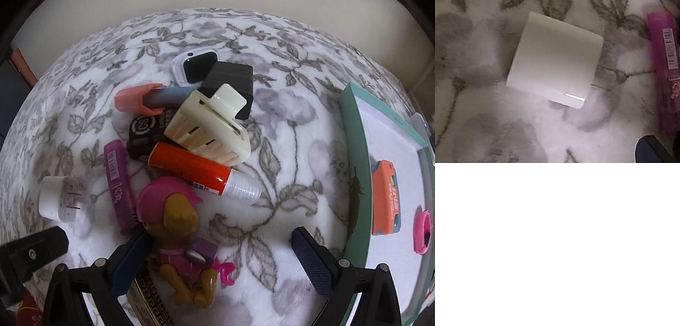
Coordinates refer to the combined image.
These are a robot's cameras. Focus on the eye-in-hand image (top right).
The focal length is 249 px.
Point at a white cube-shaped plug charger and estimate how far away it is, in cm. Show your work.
Pixel: (554, 61)
Opposite edges: (516, 48), (594, 73)
Size in the image = √((594 - 516)² + (73 - 48)²) = 82 px
Actual size ≈ 4.1 cm
Depth = focal length × actual size / size in the image = 249 × 4.1 / 82 = 12.4 cm
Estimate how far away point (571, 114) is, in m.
0.15
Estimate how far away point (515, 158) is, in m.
0.14
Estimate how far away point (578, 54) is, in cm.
12.4
